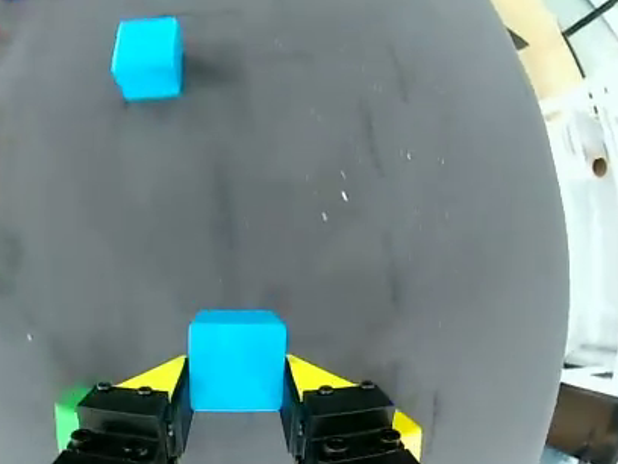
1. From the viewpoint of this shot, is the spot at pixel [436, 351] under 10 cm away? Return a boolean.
false
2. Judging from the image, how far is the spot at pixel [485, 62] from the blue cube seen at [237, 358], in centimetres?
roughly 28.6 cm
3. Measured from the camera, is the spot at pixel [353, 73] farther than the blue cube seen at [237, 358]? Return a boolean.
true
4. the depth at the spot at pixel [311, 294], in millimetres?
roughly 153 mm
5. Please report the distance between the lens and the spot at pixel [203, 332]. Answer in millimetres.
roughly 88 mm
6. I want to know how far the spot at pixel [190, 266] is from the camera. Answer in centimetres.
roughly 13.8 cm
